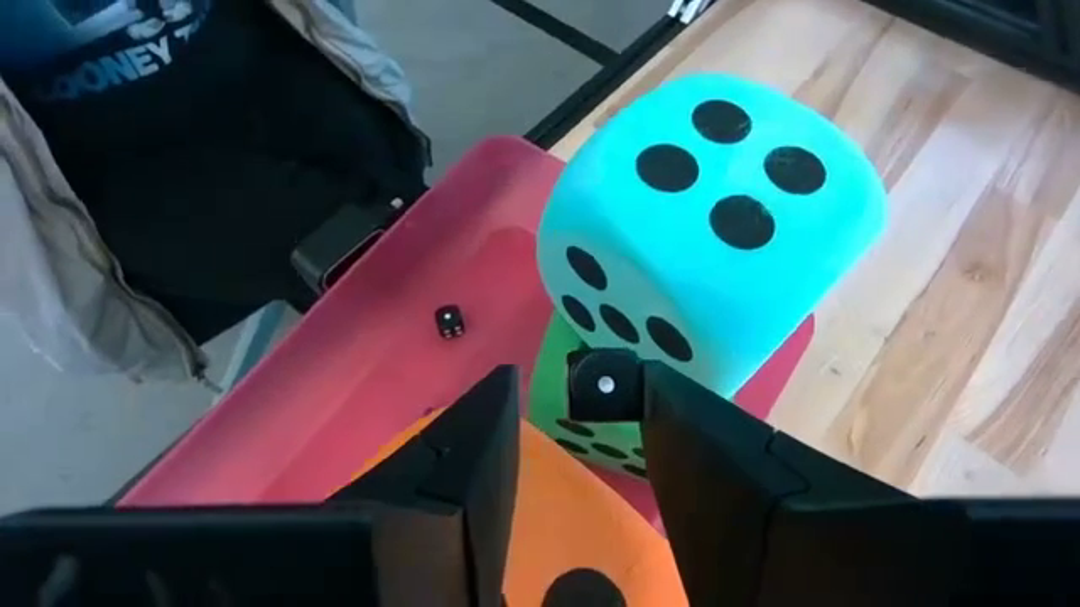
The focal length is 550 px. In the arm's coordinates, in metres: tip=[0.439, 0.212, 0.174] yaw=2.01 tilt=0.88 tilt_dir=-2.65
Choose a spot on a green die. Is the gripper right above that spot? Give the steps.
Green die: pixel (604, 444)
Going straight down, the gripper lands at: (589, 394)
Offset right in the image ≈ 0.009 m
Offset up in the image ≈ 0.024 m (measured in the arm's xy plane; from this camera angle, the point appears below the landing spot)
Image right, in the arm's axes = (cos(yaw), sin(yaw)) = (cos(2.01), sin(2.01)) = (-0.425, 0.905)
Image up, in the arm's axes = (-sin(yaw), cos(yaw)) = (-0.905, -0.425)
Move = offset right * image right + offset up * image up = 0.009 * (-0.425, 0.905) + 0.024 * (-0.905, -0.425) = (-0.026, -0.002) m
Goal = tip + move = (0.439, 0.212) + (-0.026, -0.002) = (0.413, 0.210) m
Distance to move = sqrt((-0.026)^2 + (-0.002)^2) = 0.026 m
Lined up (within 0.02 m)? 0.026 >= 0.02, so no
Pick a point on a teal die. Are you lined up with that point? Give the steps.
Teal die: pixel (714, 213)
Going straight down, the gripper lands at: (589, 394)
Offset right in the image ≈ 0.036 m
Offset up in the image ≈ 0.055 m
Image right, in the arm's axes = (cos(yaw), sin(yaw)) = (cos(2.01), sin(2.01)) = (-0.425, 0.905)
Image up, in the arm's axes = (-sin(yaw), cos(yaw)) = (-0.905, -0.425)
Move = offset right * image right + offset up * image up = 0.036 * (-0.425, 0.905) + 0.055 * (-0.905, -0.425) = (-0.065, 0.009) m
Goal = tip + move = (0.439, 0.212) + (-0.065, 0.009) = (0.374, 0.221) m
Distance to move = sqrt((-0.065)^2 + 0.009^2) = 0.066 m
Lined up (within 0.02 m)? 0.066 >= 0.02, so no
